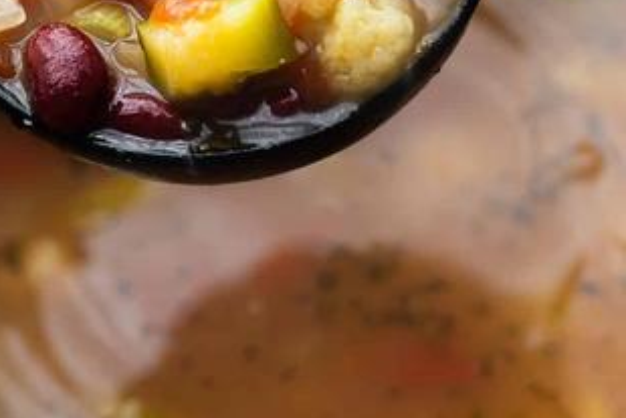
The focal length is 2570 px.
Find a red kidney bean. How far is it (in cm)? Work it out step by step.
Position in the image: (65, 79)
Opposite edges: (49, 25), (81, 130)
Size in pixels = √((81 - 49)² + (130 - 25)²) = 110 px
Real size ≈ 1.6 cm
Depth = focal length × real size / size in pixels = 2570 × 1.6 / 110 = 37.4 cm
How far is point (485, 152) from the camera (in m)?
0.448
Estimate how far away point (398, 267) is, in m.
0.436
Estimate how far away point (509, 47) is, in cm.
46.0
